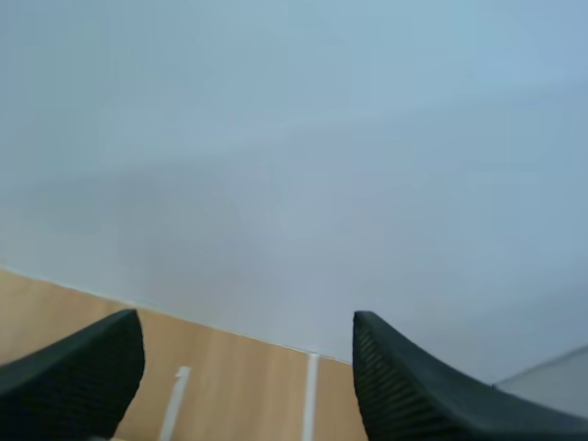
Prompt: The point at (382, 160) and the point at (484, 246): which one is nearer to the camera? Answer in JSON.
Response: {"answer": "point at (382, 160)"}

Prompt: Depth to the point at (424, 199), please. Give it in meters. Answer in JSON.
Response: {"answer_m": 0.298}

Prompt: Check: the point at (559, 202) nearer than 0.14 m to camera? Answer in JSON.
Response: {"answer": false}

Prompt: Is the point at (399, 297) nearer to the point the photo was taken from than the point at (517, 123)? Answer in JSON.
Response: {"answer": false}

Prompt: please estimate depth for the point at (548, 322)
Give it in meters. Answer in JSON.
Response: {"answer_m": 0.412}

